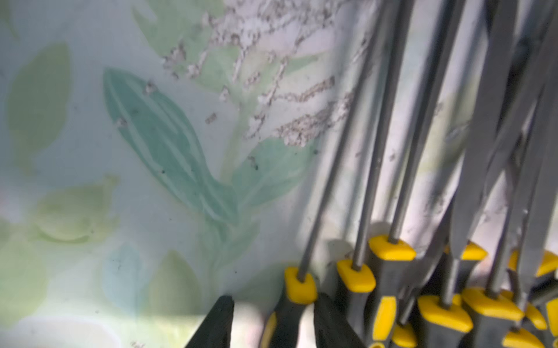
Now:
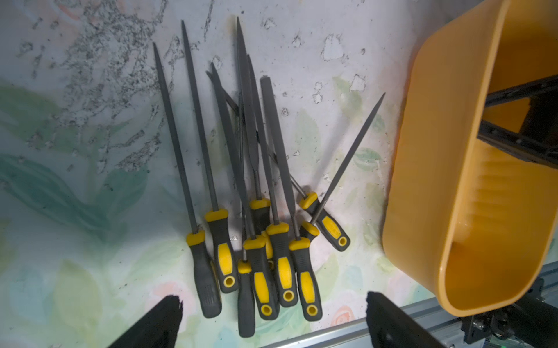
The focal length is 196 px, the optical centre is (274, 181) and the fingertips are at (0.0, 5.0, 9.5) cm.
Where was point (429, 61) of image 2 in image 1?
out of view
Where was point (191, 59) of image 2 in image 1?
out of view
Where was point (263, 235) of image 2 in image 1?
[456, 303]
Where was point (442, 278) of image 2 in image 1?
out of view
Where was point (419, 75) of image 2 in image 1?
out of view
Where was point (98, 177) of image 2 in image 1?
[244, 143]
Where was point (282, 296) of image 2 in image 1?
out of view
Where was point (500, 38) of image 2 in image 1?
out of view
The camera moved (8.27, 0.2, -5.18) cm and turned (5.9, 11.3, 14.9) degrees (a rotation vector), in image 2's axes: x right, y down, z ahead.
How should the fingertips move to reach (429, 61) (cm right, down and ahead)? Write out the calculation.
In image 1: out of view, so can't triangulate
Depth ≈ 16.2 cm
Right of the camera ≈ 12.9 cm
Down from the camera ≈ -9.4 cm
Offset = (right, down, depth) - fingertips = (12.9, -9.4, 16.2) - (0.0, 5.0, 9.5) = (12.9, -14.4, 6.7) cm
Between the fingers? no
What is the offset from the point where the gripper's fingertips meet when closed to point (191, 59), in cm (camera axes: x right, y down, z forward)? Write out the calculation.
In image 1: out of view, so can't triangulate
Depth ≈ 12.7 cm
Right of the camera ≈ -5.4 cm
Down from the camera ≈ -7.5 cm
Offset = (right, down, depth) - fingertips = (-5.4, -7.5, 12.7) - (0.0, 5.0, 9.5) = (-5.4, -12.5, 3.2) cm
Between the fingers? no
